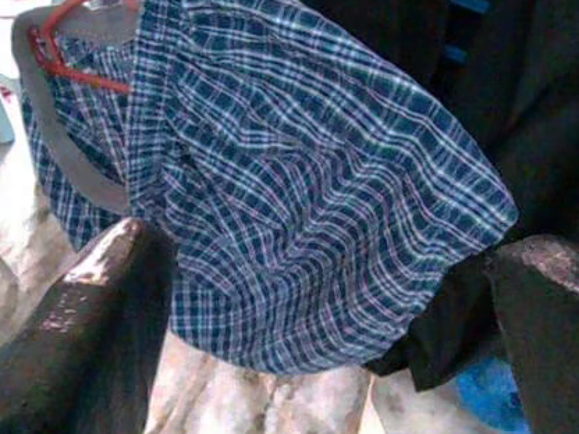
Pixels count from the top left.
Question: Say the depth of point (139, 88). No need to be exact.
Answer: Somewhere near 39 centimetres.

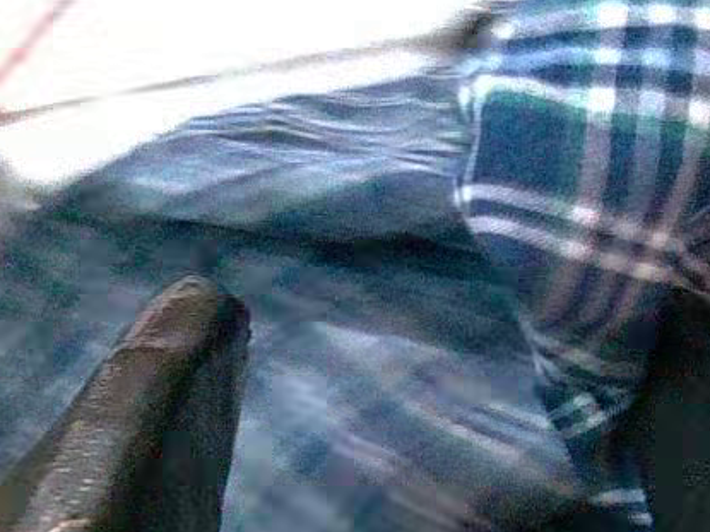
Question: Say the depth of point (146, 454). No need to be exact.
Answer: Somewhere near 6 centimetres.

